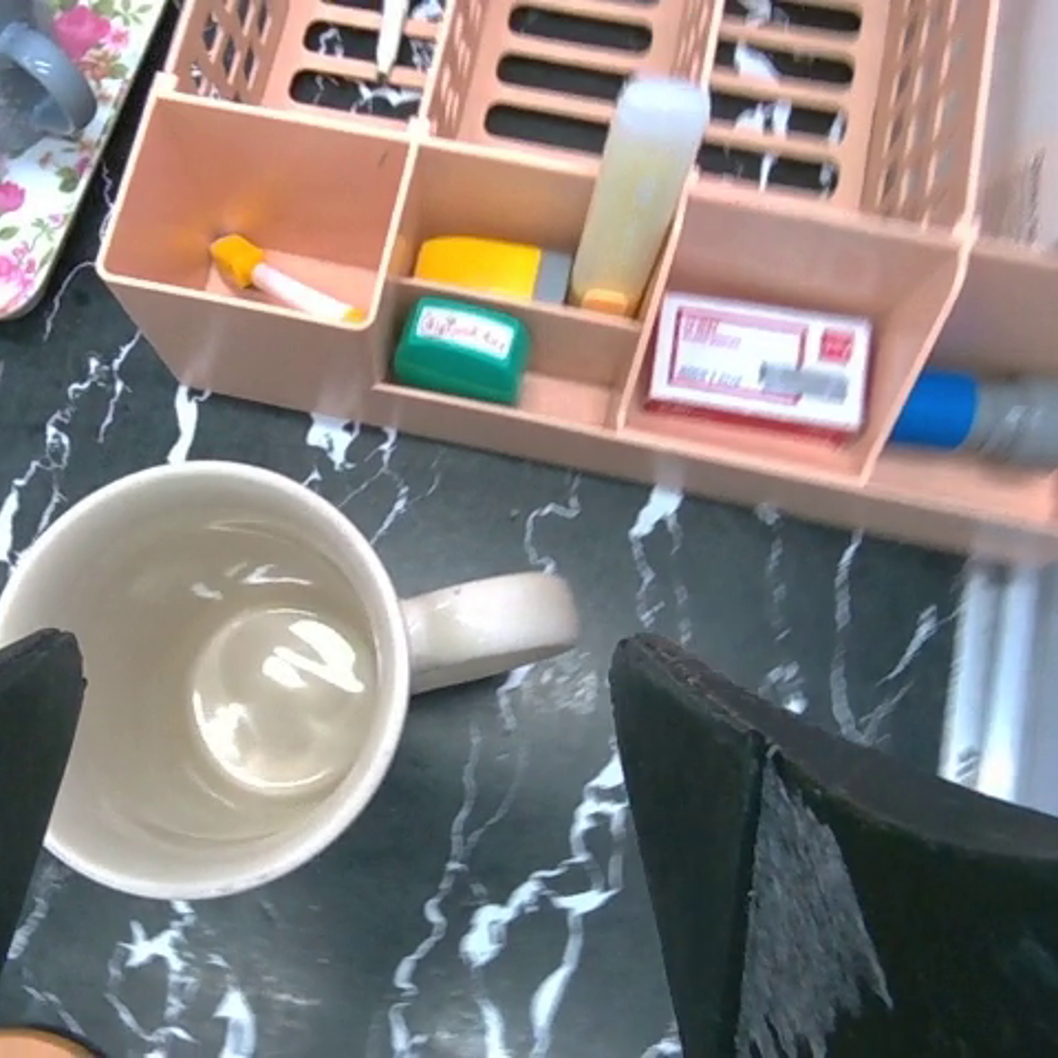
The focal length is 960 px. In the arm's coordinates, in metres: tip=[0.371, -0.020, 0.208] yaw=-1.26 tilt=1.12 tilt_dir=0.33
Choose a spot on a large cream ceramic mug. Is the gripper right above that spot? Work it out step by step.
Large cream ceramic mug: at (261, 655)
Where the gripper would land: (363, 688)
Error right in the image: about -0.042 m
Error up in the image: about 0.023 m
Image right, in the arm's axes = (cos(yaw), sin(yaw)) = (cos(-1.26), sin(-1.26)) = (0.306, -0.952)
Image up, in the arm's axes = (-sin(yaw), cos(yaw)) = (0.952, 0.306)
Move = error right * image right + error up * image up = -0.042 * (0.306, -0.952) + 0.023 * (0.952, 0.306) = (0.009, 0.047) m
New position = tip + move = (0.371, -0.020) + (0.009, 0.047) = (0.380, 0.027) m
Distance to move = sqrt(0.009^2 + 0.047^2) = 0.048 m
Lined up (within 0.02 m)? 0.048 >= 0.02, so no
